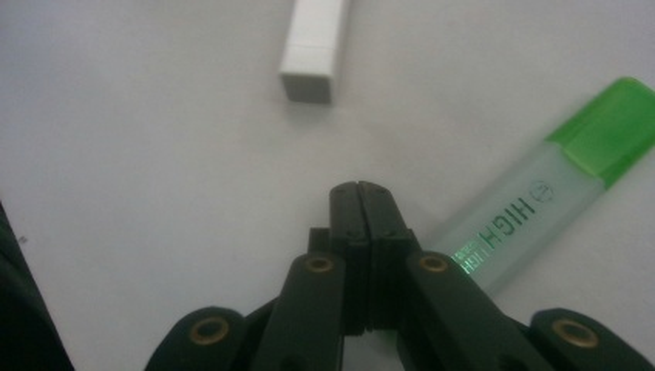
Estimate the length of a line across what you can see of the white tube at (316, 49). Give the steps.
Physical span ≈ 2.0 cm
Opposite edges: (285, 44), (338, 54)
Span in pixels = √((338 - 285)² + (54 - 44)²) = 54 px
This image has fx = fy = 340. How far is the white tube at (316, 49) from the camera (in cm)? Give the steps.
Depth = focal length × physical span / span in pixels = 340 × 2.0 / 54 = 12.6 cm
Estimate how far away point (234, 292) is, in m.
0.111
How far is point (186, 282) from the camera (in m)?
0.113
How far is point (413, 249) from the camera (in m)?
0.075
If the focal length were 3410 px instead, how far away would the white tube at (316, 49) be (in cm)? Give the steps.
Depth = focal length × physical span / span in pixels = 3410 × 2.0 / 54 = 126.3 cm
